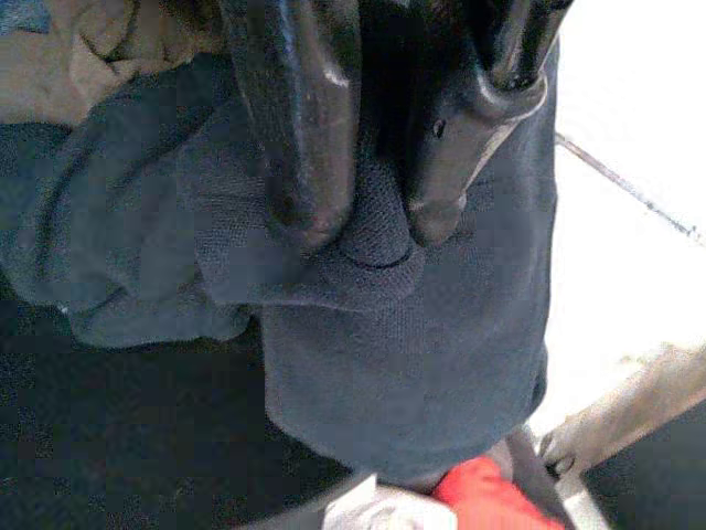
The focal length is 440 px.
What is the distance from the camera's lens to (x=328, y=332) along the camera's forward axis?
122 mm

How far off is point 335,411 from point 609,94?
91.4 cm

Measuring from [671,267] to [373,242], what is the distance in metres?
1.249

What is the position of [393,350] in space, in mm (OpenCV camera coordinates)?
(11, 23, 125)

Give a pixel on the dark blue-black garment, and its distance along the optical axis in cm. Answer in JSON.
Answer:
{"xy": [409, 343], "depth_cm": 12.4}

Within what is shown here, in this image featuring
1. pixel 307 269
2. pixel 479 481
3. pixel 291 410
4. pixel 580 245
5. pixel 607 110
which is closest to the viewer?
pixel 307 269

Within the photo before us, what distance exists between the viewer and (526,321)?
138 millimetres

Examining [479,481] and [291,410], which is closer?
[291,410]

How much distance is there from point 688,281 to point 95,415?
1295 millimetres

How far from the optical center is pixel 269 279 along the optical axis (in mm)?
98

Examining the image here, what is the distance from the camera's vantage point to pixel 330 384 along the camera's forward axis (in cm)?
13.8

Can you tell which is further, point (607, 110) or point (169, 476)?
point (607, 110)

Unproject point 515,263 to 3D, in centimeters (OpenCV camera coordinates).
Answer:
(4.6, -0.2, 12.3)

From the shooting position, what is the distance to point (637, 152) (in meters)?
0.891

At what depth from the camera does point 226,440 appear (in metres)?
0.258

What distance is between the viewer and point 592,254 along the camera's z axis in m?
1.005

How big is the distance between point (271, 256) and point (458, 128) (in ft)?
0.156

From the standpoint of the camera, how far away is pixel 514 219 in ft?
0.383
